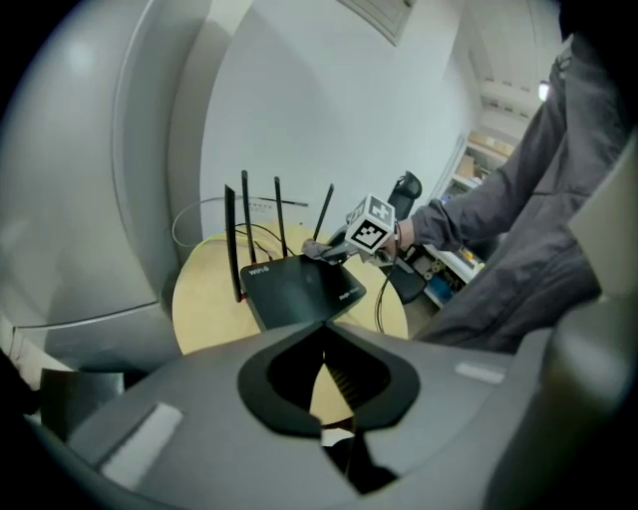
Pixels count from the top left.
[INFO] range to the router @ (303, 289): 29.1 centimetres
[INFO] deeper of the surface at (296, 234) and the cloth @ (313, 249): The surface at (296, 234)
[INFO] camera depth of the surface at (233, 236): 18.6 centimetres
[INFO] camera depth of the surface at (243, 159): 39.5 centimetres
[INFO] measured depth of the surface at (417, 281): 109.1 centimetres
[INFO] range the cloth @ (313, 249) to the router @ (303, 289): 11.5 centimetres
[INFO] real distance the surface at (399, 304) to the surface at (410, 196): 100.8 centimetres
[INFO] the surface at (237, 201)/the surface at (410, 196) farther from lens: The surface at (410, 196)
